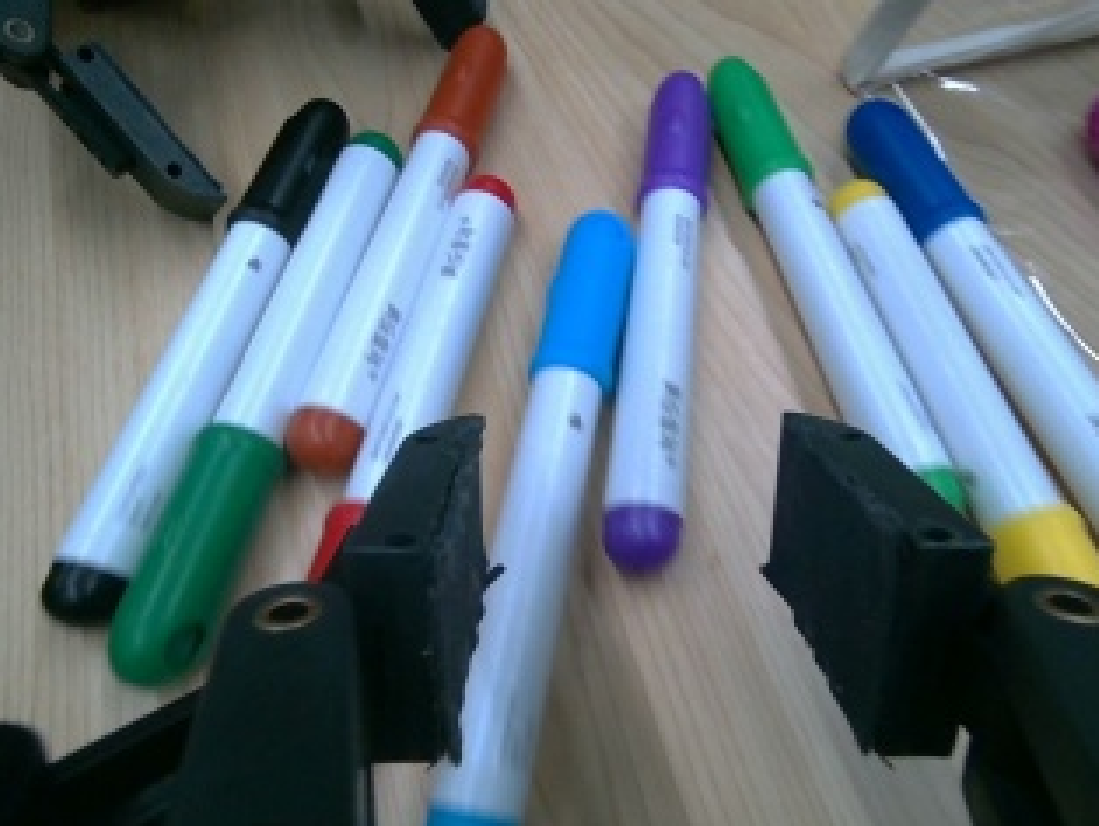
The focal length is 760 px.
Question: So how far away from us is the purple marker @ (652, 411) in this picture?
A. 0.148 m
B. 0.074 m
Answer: A.

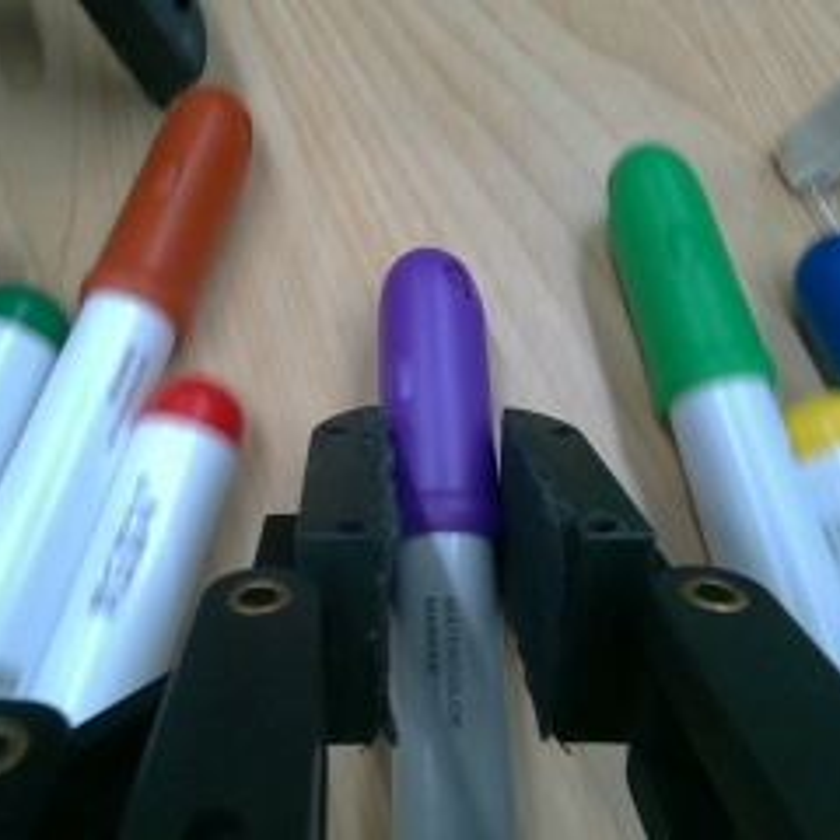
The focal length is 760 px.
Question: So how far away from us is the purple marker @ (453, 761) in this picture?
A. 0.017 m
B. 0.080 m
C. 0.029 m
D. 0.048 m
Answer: B.

